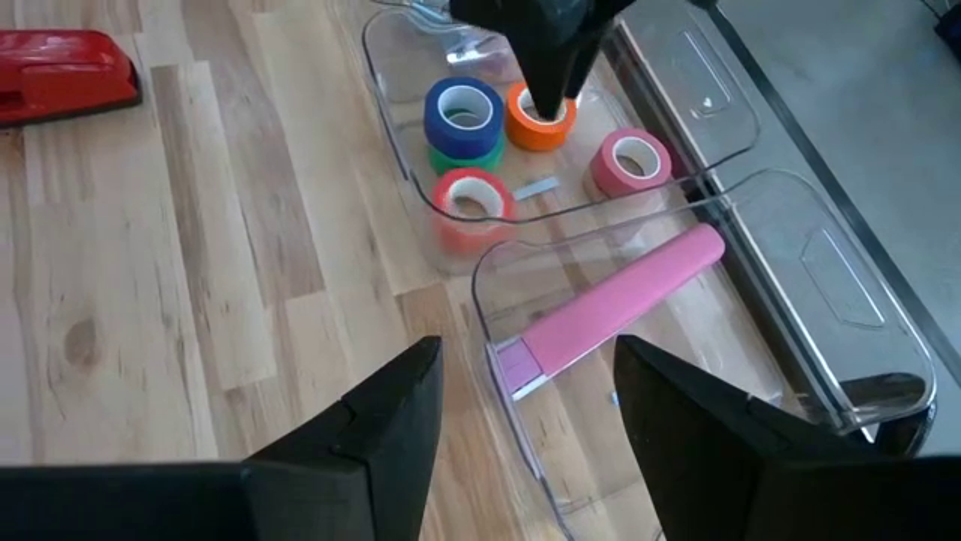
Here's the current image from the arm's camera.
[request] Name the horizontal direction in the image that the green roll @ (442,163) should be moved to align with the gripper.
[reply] right
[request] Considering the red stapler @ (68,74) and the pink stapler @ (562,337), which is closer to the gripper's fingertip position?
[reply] the pink stapler
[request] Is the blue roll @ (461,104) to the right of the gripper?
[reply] no
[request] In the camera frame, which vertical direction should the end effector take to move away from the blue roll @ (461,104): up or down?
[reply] down
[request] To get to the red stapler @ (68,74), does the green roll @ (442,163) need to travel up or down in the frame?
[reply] up
